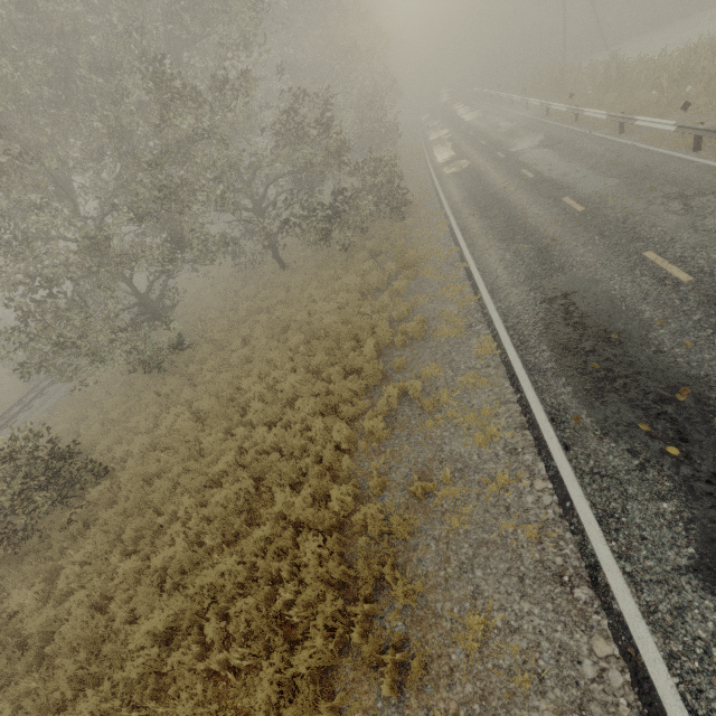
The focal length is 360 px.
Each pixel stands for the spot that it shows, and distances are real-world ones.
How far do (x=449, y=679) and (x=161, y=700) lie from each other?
461 cm

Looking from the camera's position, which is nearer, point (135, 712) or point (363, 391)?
point (135, 712)

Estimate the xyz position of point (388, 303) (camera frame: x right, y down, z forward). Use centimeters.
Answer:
(104, -184, 1214)

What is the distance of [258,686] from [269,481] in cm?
376

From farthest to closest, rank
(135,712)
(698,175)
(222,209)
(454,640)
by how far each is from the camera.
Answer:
(222,209) → (698,175) → (135,712) → (454,640)

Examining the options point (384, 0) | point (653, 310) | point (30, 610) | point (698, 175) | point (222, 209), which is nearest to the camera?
point (653, 310)

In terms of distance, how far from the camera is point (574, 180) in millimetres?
13281

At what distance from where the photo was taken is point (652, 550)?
14.1ft

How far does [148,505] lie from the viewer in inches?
364

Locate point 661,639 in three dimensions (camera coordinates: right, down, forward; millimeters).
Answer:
(3182, 2947, 3750)

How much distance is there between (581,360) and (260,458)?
7320 mm

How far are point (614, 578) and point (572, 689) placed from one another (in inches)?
50.2

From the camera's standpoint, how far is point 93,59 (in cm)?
1144

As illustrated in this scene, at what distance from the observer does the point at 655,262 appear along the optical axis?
8070mm

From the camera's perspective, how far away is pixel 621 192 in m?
11.2

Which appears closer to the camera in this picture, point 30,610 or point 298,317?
point 30,610

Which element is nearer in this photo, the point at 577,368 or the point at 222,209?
the point at 577,368

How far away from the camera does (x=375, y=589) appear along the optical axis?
543 cm

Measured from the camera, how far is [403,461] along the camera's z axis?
276 inches

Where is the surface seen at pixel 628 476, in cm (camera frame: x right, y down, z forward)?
(379, 166, 503)

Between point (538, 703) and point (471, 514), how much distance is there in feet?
7.26

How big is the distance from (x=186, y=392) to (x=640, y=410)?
12519mm

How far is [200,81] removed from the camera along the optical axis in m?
16.1
